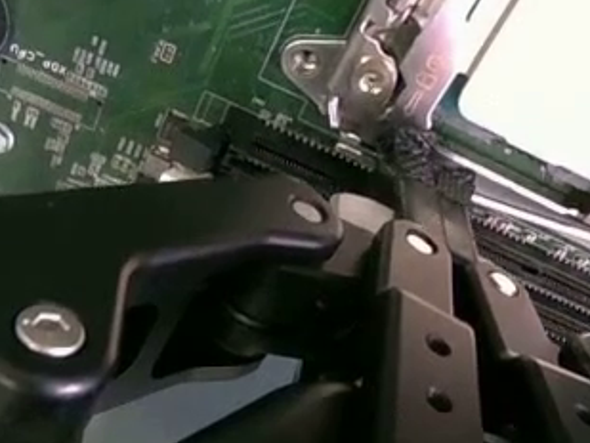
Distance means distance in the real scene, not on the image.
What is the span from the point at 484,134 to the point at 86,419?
100mm

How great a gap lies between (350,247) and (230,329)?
0.022 metres

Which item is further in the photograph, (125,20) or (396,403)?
(125,20)

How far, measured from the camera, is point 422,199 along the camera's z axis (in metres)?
0.137

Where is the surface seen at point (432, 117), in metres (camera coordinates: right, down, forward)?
(0.027, -0.020, 0.147)

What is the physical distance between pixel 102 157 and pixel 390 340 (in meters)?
0.099

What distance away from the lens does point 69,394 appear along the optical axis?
70 millimetres

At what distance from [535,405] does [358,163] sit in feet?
0.259

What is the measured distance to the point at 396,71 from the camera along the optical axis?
0.142 meters

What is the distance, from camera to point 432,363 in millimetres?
86

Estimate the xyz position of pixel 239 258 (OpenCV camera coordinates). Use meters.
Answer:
(-0.007, 0.005, 0.100)

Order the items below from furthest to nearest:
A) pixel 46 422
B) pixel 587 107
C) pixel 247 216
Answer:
pixel 587 107
pixel 247 216
pixel 46 422

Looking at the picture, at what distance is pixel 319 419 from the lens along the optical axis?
0.082m

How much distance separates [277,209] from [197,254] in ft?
0.059

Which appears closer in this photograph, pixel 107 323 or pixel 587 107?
pixel 107 323

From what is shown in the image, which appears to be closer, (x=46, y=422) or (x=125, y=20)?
(x=46, y=422)

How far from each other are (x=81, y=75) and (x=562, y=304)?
117 mm

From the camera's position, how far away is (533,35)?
0.134 meters

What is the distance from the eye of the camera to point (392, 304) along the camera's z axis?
3.76 inches

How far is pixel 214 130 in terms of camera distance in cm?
14.7

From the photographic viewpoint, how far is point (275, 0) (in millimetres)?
144

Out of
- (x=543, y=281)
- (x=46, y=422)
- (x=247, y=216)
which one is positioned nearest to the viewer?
(x=46, y=422)

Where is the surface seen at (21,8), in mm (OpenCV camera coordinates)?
(-52, -41, 151)
